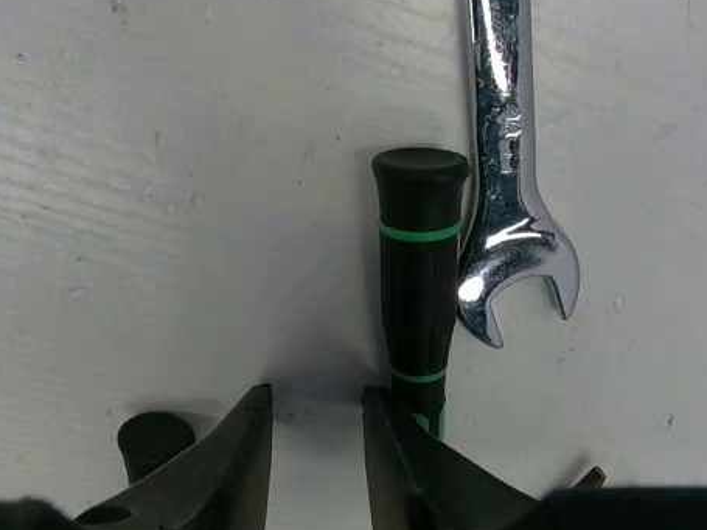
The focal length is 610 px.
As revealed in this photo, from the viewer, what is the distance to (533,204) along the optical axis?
5.26 inches

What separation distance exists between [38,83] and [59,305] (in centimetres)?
4.7

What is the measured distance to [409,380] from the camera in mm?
137

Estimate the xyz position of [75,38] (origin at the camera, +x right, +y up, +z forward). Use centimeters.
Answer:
(-5.2, 4.2, 11.3)

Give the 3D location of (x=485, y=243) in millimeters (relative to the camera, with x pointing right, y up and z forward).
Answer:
(28, 5, 134)

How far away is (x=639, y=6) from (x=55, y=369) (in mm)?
146

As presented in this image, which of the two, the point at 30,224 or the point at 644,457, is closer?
the point at 30,224

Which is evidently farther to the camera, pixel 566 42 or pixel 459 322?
pixel 459 322

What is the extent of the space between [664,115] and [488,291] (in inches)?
2.00

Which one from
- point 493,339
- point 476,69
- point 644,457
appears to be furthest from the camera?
point 644,457

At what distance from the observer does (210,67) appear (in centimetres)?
11.8

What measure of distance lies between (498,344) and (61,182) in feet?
0.339

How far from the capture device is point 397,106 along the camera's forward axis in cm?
12.5

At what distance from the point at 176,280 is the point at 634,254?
0.104m

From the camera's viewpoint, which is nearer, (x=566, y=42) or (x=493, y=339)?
(x=566, y=42)

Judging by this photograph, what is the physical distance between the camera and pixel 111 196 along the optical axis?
0.410 feet

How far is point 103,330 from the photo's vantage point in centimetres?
13.6

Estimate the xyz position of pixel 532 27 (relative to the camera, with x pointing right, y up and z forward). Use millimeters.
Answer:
(34, 45, 121)

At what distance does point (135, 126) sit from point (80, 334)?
0.050 m

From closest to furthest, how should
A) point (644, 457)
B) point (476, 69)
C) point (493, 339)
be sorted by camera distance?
point (476, 69) → point (493, 339) → point (644, 457)

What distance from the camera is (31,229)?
126 mm

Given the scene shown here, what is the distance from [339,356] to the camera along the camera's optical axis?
0.145m

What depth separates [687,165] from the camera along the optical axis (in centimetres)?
13.6
